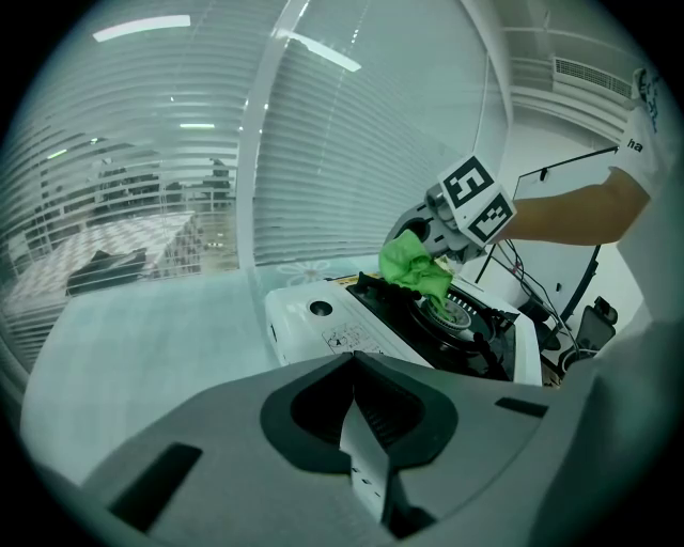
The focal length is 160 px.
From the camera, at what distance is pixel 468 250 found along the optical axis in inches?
7.08

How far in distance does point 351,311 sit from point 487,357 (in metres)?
0.153

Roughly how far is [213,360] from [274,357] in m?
0.077

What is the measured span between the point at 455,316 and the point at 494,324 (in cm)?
6.0

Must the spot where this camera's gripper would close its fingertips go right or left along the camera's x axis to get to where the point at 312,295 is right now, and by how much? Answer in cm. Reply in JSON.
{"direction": "left", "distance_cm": 4.6}

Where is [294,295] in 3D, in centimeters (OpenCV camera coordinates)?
(-5.7, 2.4, 16.7)

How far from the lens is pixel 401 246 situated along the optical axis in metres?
0.218

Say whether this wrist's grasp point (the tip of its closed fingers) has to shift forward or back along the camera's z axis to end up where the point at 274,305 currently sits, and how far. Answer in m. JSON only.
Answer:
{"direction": "forward", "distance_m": 0.043}

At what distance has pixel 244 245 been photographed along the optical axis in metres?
0.307

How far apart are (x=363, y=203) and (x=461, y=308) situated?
1.297 feet

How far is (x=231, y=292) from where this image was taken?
0.255 m

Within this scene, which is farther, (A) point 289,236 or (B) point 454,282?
(B) point 454,282

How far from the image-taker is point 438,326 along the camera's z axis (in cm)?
15.8

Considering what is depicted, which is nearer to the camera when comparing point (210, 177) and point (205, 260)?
point (210, 177)

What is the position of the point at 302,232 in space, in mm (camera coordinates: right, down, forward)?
(-117, -107, 409)

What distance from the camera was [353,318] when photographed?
0.504ft

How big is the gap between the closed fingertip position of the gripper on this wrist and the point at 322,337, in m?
0.033

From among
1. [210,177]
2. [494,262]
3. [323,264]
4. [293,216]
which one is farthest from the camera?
[494,262]

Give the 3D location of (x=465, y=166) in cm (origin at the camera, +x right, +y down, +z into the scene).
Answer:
(13.8, -12.5, 14.3)

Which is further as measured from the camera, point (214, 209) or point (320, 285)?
point (214, 209)

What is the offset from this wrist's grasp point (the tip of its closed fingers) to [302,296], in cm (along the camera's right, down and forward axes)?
(-5.6, -2.8, 5.8)

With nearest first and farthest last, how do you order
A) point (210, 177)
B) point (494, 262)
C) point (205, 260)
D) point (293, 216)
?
point (210, 177) → point (205, 260) → point (293, 216) → point (494, 262)

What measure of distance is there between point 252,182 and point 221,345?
28.4 centimetres

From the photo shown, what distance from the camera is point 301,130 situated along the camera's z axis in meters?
0.278

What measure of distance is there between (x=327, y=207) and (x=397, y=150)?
0.308 metres

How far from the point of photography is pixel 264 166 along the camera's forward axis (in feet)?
0.918

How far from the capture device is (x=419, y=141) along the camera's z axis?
0.459 metres
